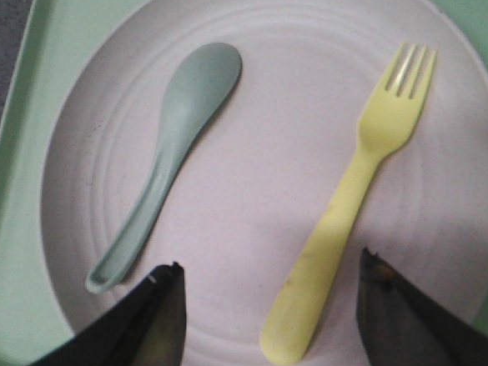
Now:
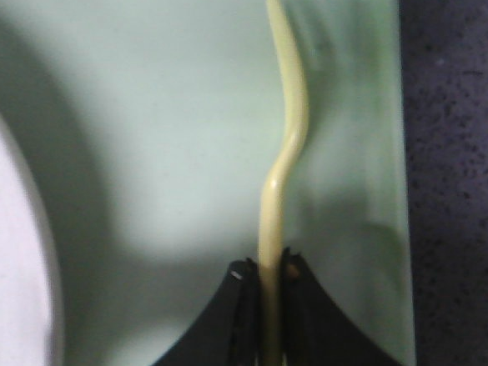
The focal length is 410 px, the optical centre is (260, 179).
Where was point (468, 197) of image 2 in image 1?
out of view
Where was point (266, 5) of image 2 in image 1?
out of view
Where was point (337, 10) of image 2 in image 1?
out of view
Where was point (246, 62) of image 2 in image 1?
out of view
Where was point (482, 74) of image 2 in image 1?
out of view
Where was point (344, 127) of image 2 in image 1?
out of view
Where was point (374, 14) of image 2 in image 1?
out of view
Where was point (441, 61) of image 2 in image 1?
out of view
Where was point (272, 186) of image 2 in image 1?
out of view
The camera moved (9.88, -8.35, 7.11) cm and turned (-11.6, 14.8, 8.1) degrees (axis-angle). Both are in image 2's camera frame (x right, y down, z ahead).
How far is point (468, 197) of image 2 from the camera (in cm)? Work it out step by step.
Match in image 1: out of view, so can't triangulate
Depth ≈ 13.0 cm
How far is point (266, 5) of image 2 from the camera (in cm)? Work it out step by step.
Match in image 1: out of view, so can't triangulate
Depth ≈ 13.0 cm
